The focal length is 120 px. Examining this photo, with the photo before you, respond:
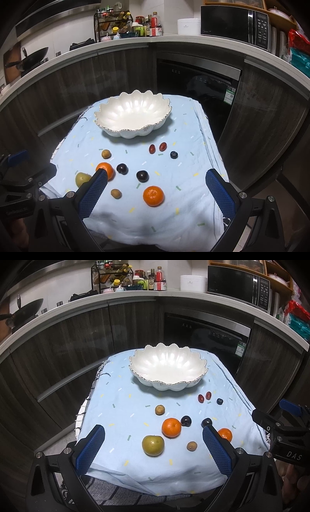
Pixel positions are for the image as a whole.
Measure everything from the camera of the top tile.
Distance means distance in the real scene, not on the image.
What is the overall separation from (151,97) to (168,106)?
12.4cm

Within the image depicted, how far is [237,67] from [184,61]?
0.983 feet

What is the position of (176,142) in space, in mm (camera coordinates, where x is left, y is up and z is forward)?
(-62, -24, 371)

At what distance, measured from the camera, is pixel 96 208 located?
217 mm

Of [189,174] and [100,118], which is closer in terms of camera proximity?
[189,174]

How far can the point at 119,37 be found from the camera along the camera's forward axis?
0.67 meters

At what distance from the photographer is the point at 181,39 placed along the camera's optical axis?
1.496 ft

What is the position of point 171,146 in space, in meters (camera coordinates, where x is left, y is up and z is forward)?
(-0.047, -0.034, 0.362)

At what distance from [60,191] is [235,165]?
0.79 meters

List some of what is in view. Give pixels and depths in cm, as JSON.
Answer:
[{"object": "pale blue cloth", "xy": [174, 217], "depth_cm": 20.4}]

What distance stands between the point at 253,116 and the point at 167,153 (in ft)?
1.30

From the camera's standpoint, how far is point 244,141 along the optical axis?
1.503 feet

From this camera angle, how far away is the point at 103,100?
0.61 metres

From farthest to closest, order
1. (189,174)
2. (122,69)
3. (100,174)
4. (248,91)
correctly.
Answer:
(122,69)
(248,91)
(189,174)
(100,174)

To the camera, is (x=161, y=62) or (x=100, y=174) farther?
(x=161, y=62)

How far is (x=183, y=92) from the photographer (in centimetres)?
68.5

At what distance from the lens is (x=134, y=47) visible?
623 millimetres

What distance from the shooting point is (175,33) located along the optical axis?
71.7cm
